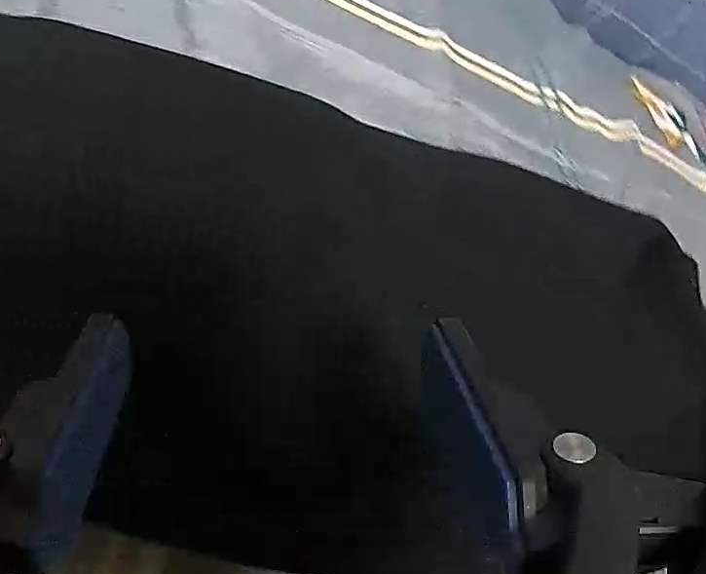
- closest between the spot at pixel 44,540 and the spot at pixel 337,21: The spot at pixel 44,540.
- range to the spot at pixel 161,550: 149 mm.
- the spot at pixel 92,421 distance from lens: 93 mm.
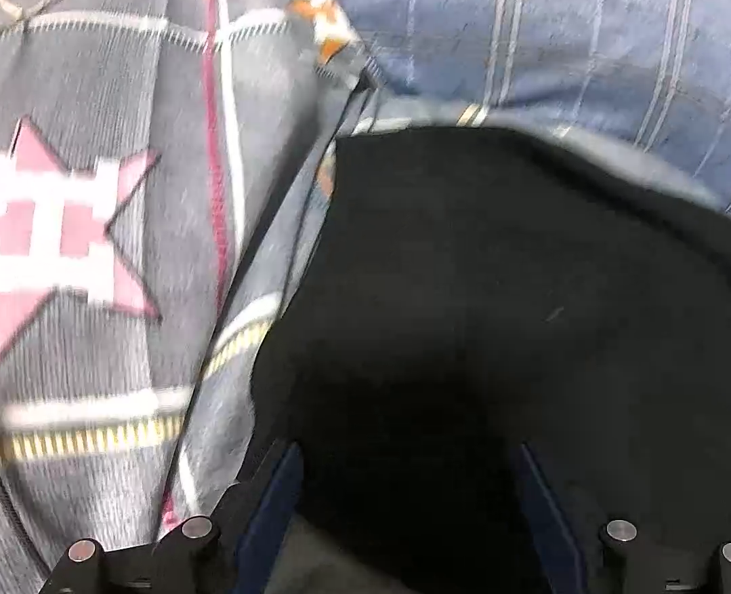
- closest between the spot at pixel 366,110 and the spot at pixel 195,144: The spot at pixel 195,144.
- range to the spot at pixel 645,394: 151 mm.
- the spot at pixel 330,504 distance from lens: 126 mm.
